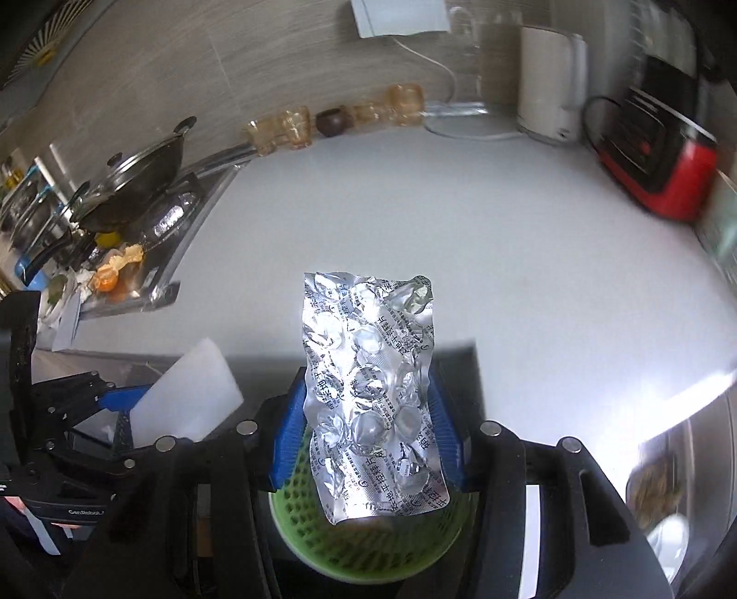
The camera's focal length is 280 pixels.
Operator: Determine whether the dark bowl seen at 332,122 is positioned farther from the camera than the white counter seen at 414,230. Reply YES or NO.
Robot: YES.
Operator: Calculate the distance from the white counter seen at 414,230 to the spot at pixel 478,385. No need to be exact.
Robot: That's roughly 19 cm.
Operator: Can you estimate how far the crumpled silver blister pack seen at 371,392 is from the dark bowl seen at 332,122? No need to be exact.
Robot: 61 cm
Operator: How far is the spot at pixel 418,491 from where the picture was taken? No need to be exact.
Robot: Roughly 10 cm.
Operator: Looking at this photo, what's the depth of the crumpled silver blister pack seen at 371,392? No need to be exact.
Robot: Roughly 11 cm.
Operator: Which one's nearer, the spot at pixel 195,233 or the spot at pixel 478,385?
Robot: The nearer one is the spot at pixel 478,385.
